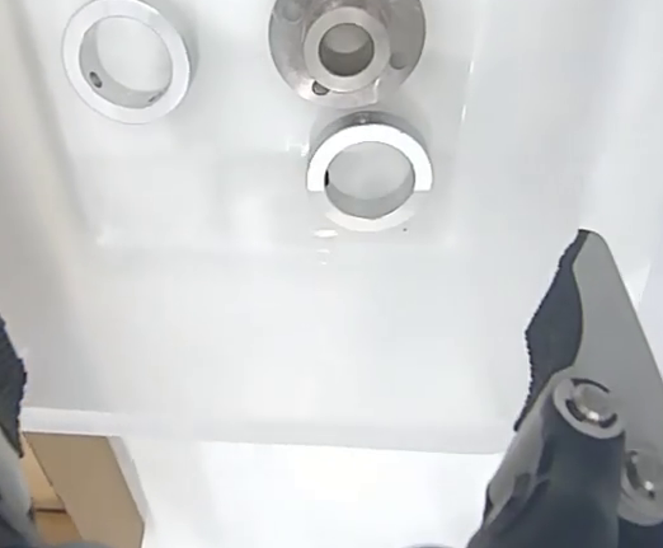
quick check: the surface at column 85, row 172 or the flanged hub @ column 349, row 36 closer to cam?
flanged hub @ column 349, row 36
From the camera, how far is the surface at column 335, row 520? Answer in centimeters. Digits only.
42.3
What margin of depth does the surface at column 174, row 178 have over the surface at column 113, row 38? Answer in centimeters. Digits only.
4.0
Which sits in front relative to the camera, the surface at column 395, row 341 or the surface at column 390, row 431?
surface at column 390, row 431
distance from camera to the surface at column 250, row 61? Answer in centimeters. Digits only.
22.7
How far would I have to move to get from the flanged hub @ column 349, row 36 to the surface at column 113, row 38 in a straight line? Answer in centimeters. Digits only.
9.3
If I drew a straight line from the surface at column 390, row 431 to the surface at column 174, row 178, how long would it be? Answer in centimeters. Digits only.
13.7
